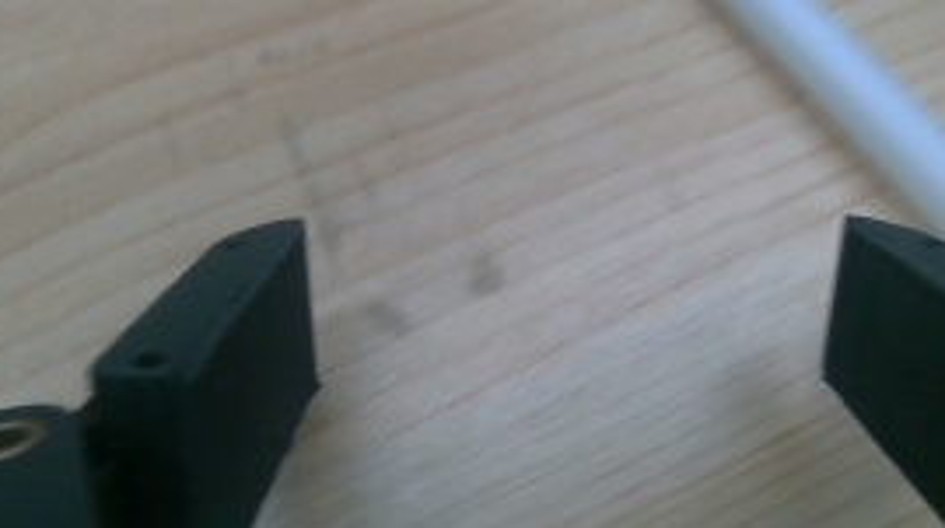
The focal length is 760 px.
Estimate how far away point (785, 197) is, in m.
0.130
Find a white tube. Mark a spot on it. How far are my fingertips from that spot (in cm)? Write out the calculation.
Where the fingertips would meet: at (562, 267), depth ≈ 11.2 cm
White tube: at (876, 99), depth ≈ 12.8 cm
Forward = object depth − fingertip depth = 12.8 − 11.2 = 1.6 cm
Right of the fingertips ≈ 5.5 cm
Down from the fingertips ≈ -2.8 cm
Total distance = √(forward² + right² + down²) = √(1.6² + 5.5² + (-2.8)²) = 6.4 cm
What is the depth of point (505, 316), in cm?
11.9
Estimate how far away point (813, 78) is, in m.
0.135
